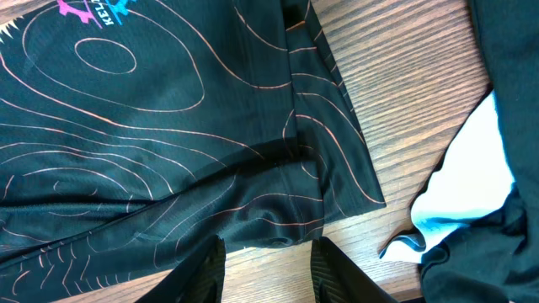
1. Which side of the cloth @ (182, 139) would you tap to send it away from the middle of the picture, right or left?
right
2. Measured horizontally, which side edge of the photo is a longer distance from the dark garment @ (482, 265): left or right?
left
